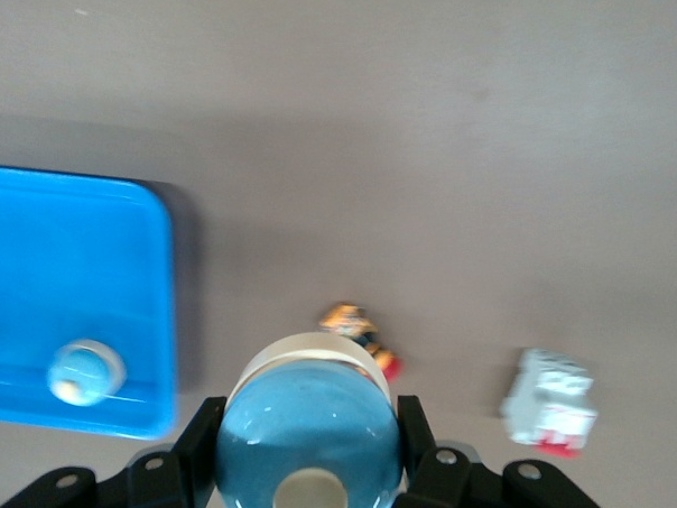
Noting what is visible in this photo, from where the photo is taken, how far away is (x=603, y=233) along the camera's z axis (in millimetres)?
365

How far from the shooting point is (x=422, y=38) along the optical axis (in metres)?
0.333

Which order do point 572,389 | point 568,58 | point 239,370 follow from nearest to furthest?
1. point 568,58
2. point 572,389
3. point 239,370

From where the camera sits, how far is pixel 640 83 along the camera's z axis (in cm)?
32.8

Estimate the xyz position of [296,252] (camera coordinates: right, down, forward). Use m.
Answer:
(-0.038, -0.001, 0.395)

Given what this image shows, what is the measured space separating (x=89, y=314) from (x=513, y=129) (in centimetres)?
43.1

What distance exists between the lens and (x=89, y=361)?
0.420m

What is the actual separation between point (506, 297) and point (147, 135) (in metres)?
0.347

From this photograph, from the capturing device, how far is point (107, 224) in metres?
0.399

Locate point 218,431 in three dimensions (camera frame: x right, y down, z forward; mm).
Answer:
(-38, 57, 138)

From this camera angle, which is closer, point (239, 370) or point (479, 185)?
point (479, 185)

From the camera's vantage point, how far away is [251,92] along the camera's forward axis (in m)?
0.356

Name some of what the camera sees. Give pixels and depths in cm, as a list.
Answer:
- blue bell (311, 428): 11.8 cm
- white breaker (549, 397): 35.7 cm

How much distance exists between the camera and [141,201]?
35.9cm

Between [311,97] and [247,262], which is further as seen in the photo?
[247,262]

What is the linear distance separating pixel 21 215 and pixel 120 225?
9.7 centimetres

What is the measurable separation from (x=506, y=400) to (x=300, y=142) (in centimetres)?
31.3

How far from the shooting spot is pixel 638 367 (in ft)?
1.312
